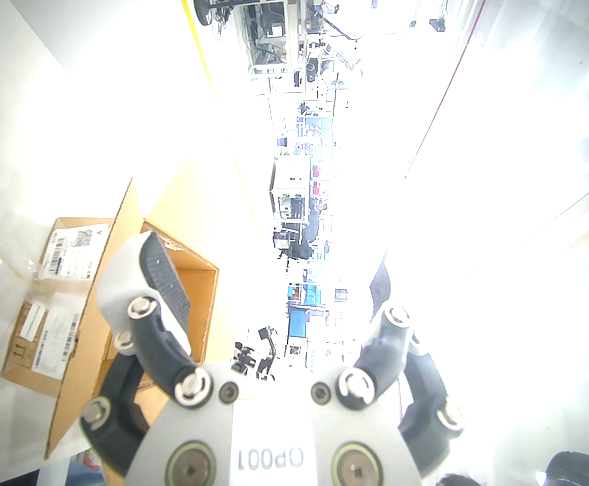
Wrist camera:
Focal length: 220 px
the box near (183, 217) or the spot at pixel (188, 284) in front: the box near (183, 217)
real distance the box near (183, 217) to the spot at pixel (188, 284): 25cm
